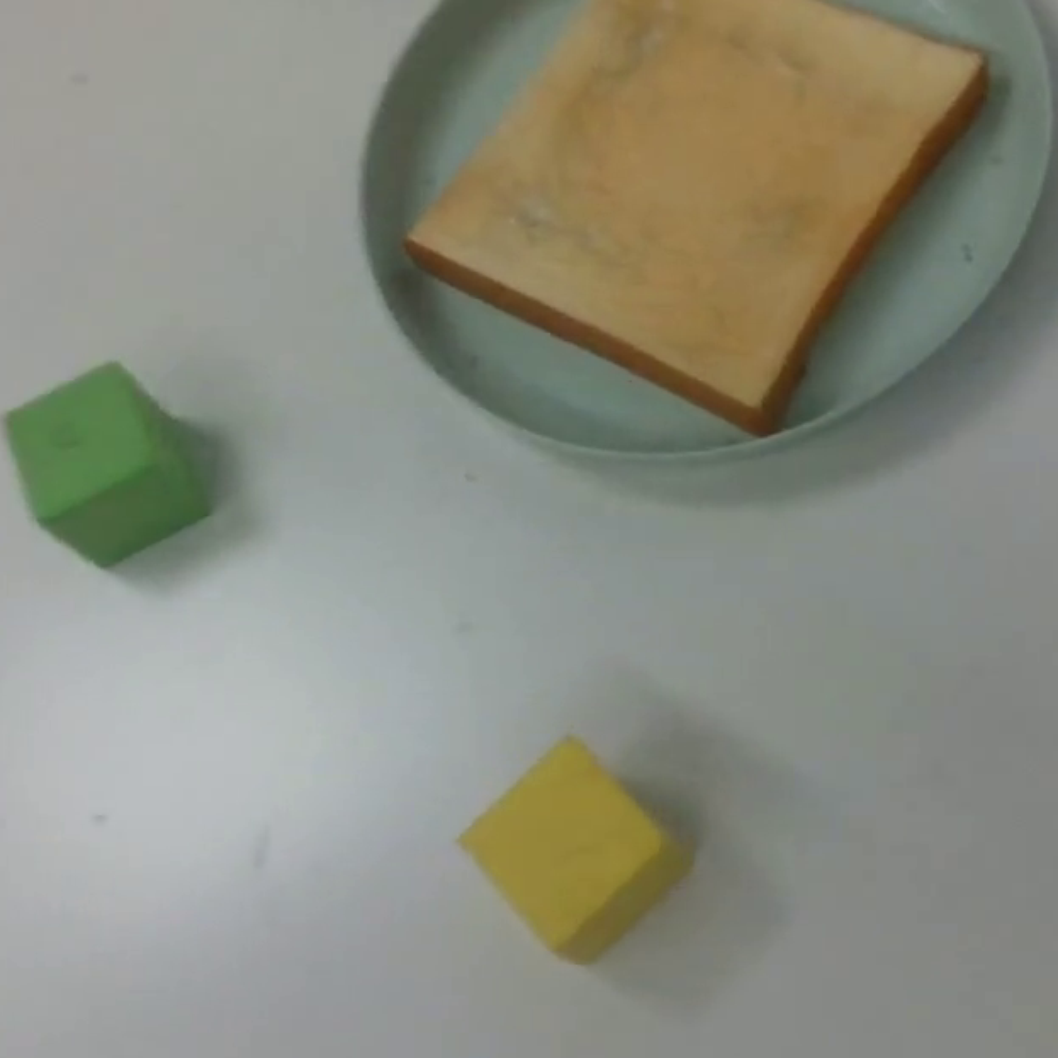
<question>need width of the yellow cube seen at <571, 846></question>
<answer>1.7in</answer>
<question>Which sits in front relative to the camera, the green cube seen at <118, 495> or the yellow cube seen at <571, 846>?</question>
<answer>the yellow cube</answer>
